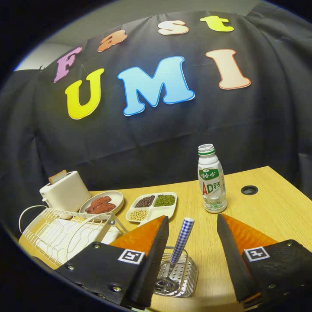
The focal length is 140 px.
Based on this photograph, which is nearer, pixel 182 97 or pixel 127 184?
pixel 182 97

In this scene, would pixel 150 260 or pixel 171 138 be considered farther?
pixel 171 138

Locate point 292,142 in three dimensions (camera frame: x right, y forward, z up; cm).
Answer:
(64.6, 44.6, 8.7)

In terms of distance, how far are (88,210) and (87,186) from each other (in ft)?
1.167

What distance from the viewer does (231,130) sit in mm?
558

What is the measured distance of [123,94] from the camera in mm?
626

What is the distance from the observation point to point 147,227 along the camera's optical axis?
0.118 m

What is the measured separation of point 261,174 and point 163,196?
14.98 inches

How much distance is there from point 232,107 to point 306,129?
38.6 cm

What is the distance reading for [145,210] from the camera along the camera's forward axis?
403 millimetres

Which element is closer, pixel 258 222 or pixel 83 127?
pixel 258 222

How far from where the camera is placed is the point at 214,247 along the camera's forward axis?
0.673ft

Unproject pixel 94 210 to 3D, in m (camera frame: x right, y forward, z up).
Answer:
(-0.244, 0.461, -0.223)

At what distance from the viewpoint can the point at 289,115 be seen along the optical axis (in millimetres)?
423

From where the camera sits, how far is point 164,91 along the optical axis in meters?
0.588

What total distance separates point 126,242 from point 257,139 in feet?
2.231

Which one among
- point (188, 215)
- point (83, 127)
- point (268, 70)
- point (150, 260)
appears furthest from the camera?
point (83, 127)

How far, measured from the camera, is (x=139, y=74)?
0.587 meters

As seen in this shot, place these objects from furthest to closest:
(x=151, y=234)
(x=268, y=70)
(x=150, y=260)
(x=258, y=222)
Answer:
(x=268, y=70) > (x=258, y=222) > (x=151, y=234) > (x=150, y=260)

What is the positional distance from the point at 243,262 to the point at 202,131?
23.77 inches

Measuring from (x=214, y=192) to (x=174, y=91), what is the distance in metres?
0.520

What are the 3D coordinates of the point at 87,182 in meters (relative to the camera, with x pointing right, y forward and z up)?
(-0.430, 0.783, -0.173)

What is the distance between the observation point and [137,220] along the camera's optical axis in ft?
1.182
